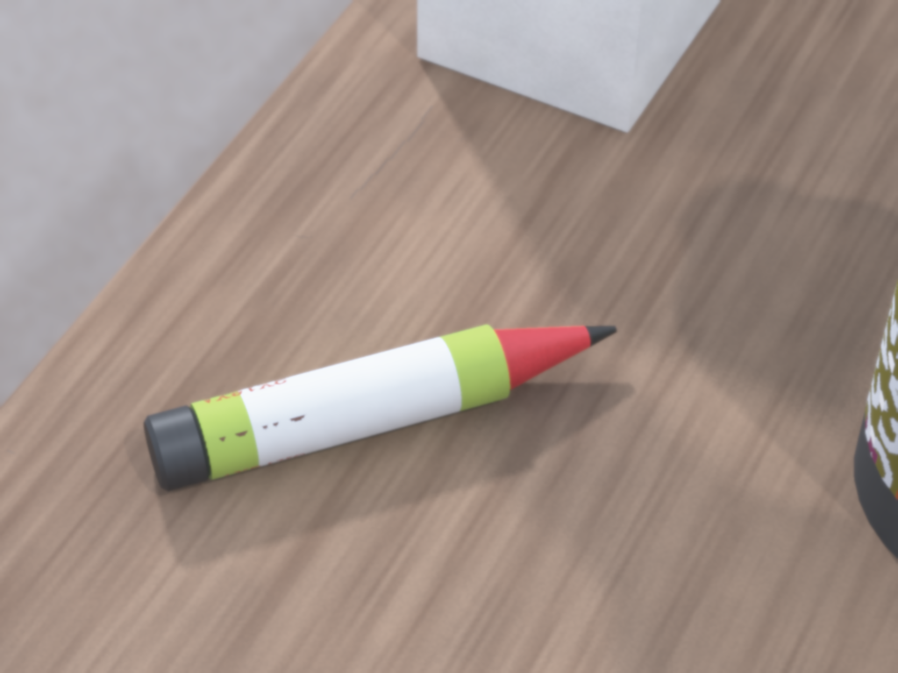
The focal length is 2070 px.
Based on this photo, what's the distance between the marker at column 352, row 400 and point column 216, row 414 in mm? Best guess: 27 mm.
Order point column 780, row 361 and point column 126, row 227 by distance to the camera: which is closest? Point column 780, row 361 is nearer.
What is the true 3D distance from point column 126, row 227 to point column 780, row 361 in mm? Close to 825 mm.
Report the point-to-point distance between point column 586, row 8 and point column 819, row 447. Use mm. Close to 113 mm.
